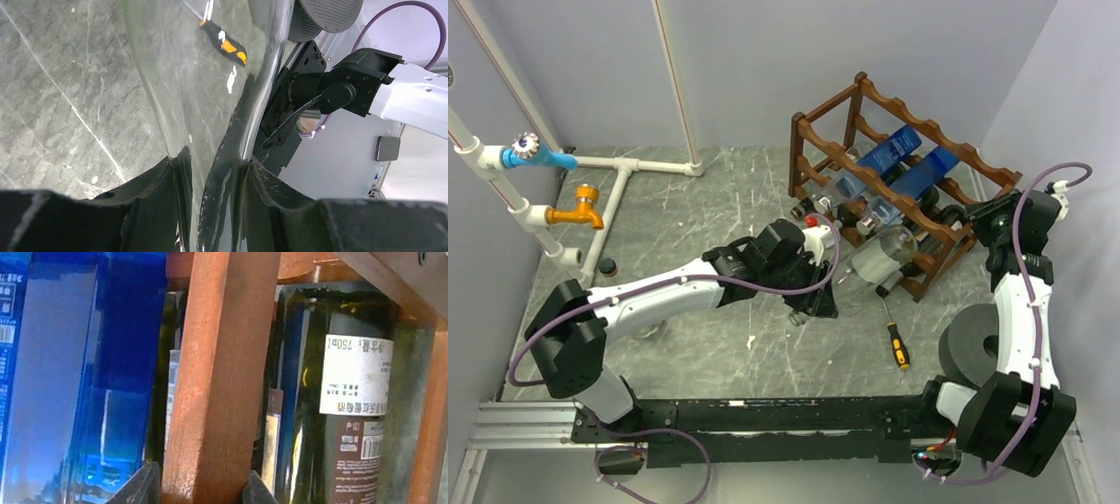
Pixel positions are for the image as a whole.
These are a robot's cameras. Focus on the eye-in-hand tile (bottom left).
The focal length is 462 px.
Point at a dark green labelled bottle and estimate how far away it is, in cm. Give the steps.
Pixel: (341, 409)
Edge pixels: (280, 407), (382, 419)
Apparent size = √((382 - 280)² + (419 - 407)²) = 103 px
Physical size ≈ 5.9 cm
Depth = focal length × physical size / apparent size = 462 × 5.9 / 103 = 26.5 cm
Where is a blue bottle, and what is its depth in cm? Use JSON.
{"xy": [43, 367], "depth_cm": 24.7}
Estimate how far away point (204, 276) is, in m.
0.109
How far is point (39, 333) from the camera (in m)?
0.249
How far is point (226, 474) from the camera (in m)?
0.118
